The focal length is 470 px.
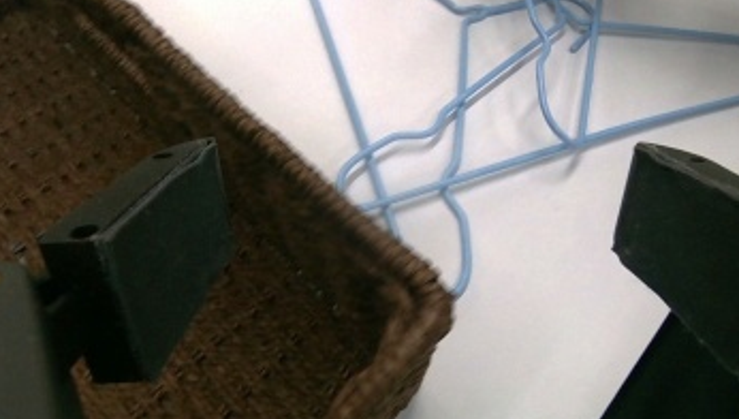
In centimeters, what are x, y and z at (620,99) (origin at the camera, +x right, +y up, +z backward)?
(16.7, 7.3, -29.7)

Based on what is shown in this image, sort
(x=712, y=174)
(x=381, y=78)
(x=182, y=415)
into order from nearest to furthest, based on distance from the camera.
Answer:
(x=712, y=174) → (x=182, y=415) → (x=381, y=78)

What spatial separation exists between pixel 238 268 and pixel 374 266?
135mm

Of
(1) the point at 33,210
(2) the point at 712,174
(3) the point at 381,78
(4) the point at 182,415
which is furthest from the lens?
(3) the point at 381,78

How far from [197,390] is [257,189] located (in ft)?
0.335

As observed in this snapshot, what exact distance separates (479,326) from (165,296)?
6.94 inches

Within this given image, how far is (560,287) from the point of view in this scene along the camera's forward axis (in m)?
0.234

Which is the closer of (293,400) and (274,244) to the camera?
(293,400)

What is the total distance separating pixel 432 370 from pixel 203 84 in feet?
0.511

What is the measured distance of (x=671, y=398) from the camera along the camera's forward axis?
20.6 cm

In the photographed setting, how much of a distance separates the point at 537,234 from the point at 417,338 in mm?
169

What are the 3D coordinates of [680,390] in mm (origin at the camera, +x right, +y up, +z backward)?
(146, -85, -208)

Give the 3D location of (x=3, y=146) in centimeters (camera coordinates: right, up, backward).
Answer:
(-20.8, 3.6, -27.5)

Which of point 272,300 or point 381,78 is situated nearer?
point 272,300

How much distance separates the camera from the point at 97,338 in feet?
0.229

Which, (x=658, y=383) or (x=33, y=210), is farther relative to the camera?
(x=33, y=210)

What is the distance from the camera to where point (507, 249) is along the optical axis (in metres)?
0.245

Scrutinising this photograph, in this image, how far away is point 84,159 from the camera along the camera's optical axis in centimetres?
27.0

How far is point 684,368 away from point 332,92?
0.811ft

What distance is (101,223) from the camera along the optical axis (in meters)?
0.067

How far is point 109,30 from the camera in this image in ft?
0.579

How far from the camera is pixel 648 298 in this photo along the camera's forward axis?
23.1cm

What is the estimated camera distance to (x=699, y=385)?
0.209m
